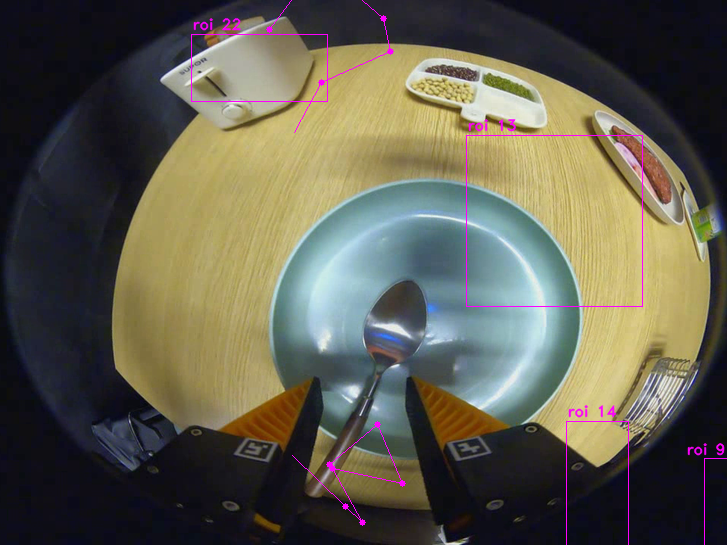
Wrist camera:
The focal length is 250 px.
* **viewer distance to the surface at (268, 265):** 0.204 m.
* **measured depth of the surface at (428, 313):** 0.163 m.
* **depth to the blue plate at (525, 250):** 0.147 m.
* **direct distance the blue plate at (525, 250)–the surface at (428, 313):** 0.087 m.
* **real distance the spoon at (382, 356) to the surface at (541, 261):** 0.134 m.
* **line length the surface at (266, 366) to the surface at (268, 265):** 0.101 m.
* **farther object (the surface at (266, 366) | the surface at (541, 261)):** The surface at (266, 366).
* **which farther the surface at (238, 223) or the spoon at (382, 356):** The surface at (238, 223).
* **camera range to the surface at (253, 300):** 0.202 m.
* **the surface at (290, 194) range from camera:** 0.214 m.
